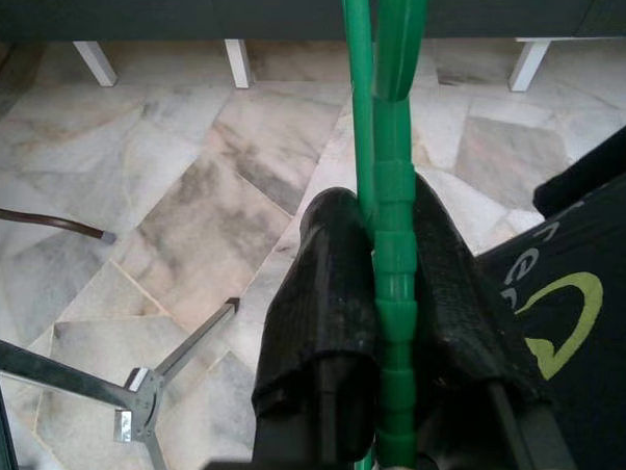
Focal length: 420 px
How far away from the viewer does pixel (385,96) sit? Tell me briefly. In this image, the depth of pixel (385,96) is roughly 2.3 inches.
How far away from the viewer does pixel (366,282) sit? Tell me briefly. In this image, the depth of pixel (366,282) is roughly 2.4 inches.
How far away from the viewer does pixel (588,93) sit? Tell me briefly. In this image, the depth of pixel (588,93) is roughly 43.9 inches.
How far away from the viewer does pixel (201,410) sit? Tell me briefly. In this image, the depth of pixel (201,410) is roughly 30.5 inches.
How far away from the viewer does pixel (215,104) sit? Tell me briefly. In this image, the depth of pixel (215,104) is roughly 44.5 inches.
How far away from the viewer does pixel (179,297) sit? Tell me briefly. In this image, the depth of pixel (179,297) is roughly 34.6 inches.
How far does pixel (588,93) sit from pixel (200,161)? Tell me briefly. distance from pixel (200,161) to pixel (588,93) is roughly 41.0 inches
